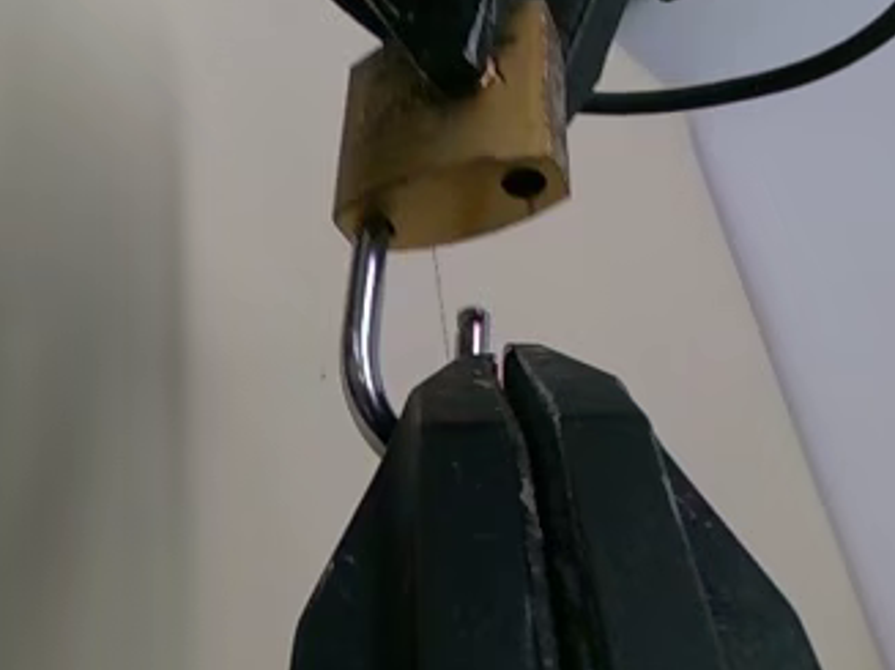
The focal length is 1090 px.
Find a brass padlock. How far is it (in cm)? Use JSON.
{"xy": [472, 165], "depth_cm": 11.4}
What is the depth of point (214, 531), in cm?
28.4
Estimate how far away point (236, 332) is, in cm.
32.9
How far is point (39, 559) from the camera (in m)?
0.24
